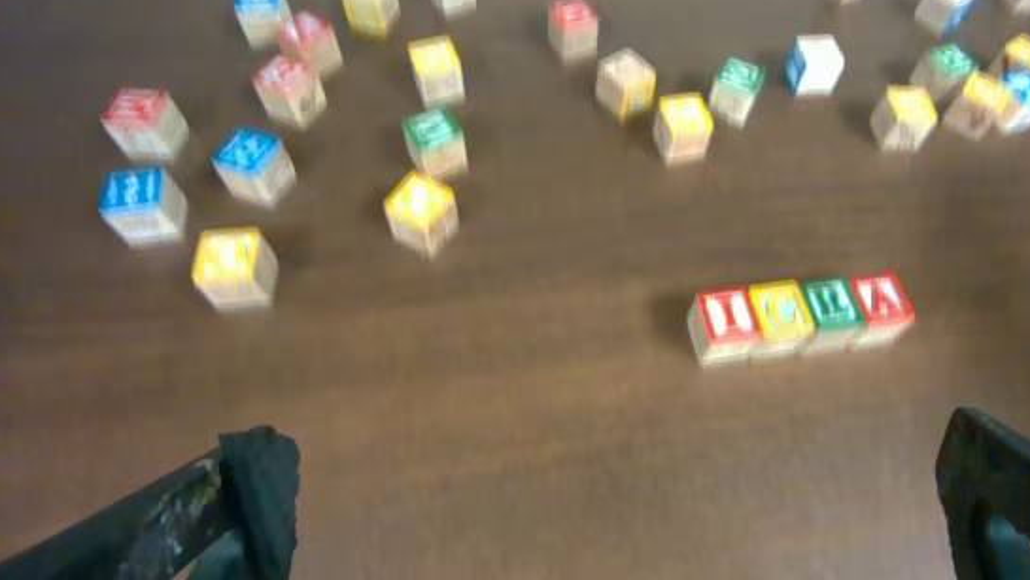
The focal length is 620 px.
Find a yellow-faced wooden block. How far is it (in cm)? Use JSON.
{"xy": [418, 201], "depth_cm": 36.4}
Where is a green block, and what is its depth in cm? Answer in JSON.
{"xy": [741, 72], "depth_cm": 45.7}
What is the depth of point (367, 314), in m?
0.354
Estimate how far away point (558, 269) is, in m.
0.382
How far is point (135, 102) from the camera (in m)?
0.395
